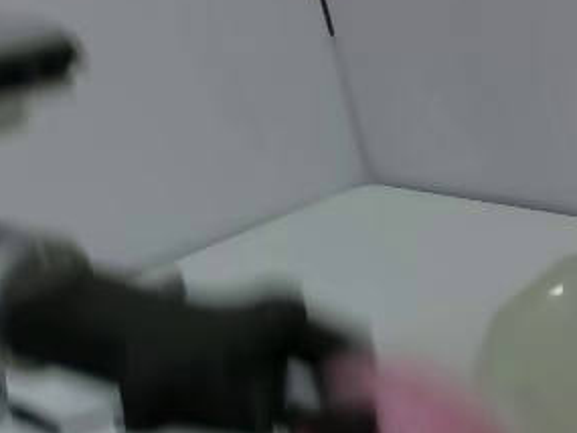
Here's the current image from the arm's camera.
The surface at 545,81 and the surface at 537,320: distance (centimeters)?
Around 29.2 cm, point to point.

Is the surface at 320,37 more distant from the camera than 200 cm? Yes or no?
No

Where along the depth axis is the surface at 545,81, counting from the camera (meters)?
The depth is 0.804 m.

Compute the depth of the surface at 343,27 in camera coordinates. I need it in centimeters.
About 98.8 cm.

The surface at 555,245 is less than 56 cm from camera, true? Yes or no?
No

